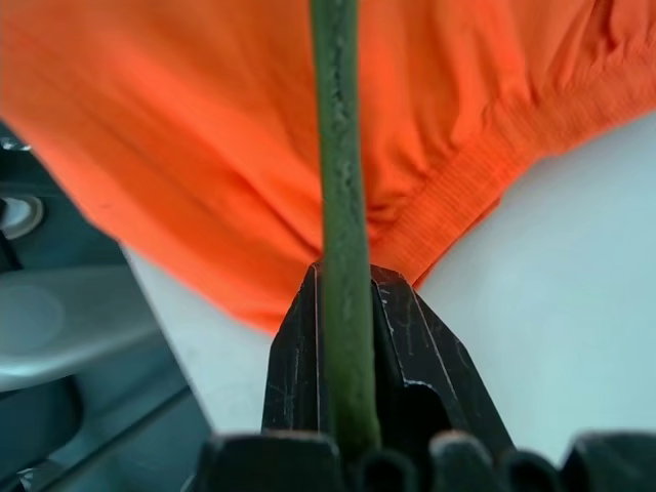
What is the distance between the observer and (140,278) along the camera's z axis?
6.78 inches

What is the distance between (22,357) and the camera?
0.315 metres

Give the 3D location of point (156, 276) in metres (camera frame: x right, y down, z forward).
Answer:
(-0.070, 0.013, 0.170)

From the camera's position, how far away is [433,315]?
70mm

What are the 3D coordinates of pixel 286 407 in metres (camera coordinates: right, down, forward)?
(-0.005, 0.024, 0.059)

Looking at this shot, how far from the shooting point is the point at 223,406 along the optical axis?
0.175m

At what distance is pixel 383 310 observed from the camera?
69 millimetres

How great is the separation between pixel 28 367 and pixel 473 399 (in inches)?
14.51

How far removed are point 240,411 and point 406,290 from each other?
131 millimetres

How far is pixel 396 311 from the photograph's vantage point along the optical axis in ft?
0.228

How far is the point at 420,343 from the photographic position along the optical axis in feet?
0.213

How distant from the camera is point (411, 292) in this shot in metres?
0.073

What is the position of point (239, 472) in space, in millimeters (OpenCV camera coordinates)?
(-10, 26, 46)

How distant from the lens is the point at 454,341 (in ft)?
0.219
